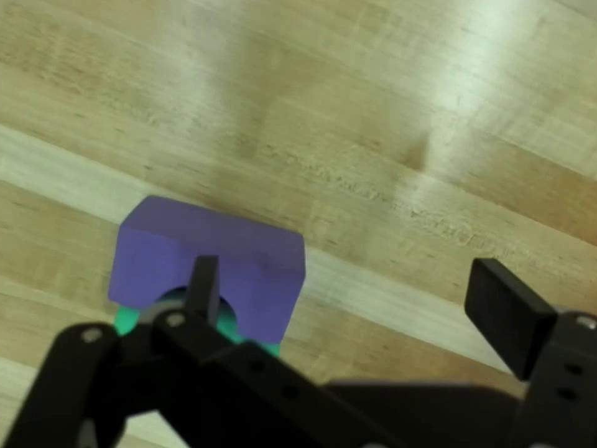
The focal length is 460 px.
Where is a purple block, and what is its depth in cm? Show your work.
Pixel: (173, 231)
Endpoints: (117, 244), (299, 292)
Size in pixels = √((299 − 117)² + (292 − 244)²) = 188 px
Physical size ≈ 7.4 cm
Distance from the camera = focal length × physical size ÷ size in pixels = 460 × 7.4 ÷ 188 = 18.1 cm
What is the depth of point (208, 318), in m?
0.124
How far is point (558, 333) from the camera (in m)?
0.109
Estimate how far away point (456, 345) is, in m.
0.237
